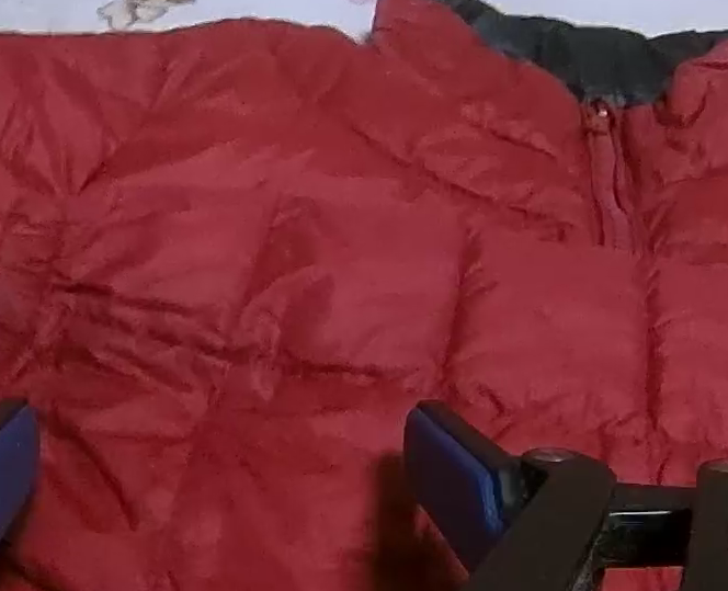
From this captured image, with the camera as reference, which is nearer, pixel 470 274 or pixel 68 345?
pixel 68 345

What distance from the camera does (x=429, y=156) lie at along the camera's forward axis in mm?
264

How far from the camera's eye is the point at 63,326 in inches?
7.89

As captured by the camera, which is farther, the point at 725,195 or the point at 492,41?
the point at 492,41

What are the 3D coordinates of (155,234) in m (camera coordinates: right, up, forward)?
(-0.059, 0.017, 0.225)

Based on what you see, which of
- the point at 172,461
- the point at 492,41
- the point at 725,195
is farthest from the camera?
the point at 492,41

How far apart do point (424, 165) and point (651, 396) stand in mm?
104

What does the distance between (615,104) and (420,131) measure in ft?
0.320

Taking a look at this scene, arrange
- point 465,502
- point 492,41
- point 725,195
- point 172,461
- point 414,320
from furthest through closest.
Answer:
1. point 492,41
2. point 725,195
3. point 414,320
4. point 172,461
5. point 465,502

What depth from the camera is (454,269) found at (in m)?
0.235

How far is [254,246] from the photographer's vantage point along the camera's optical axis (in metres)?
0.229

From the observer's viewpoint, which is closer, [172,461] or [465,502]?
[465,502]

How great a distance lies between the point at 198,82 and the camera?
273 mm

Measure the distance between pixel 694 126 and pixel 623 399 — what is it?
0.136m

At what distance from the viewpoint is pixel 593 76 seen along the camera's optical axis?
327 mm

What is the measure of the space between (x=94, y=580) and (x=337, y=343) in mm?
86

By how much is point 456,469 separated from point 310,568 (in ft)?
0.208

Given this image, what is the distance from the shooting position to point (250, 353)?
0.205 metres

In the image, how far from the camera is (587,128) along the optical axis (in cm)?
29.8

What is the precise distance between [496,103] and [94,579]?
210 mm

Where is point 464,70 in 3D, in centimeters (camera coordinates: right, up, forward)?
(3.9, 8.3, 29.6)

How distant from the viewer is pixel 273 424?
19.2cm

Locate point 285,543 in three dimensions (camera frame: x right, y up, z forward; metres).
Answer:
(-0.016, -0.054, 0.170)
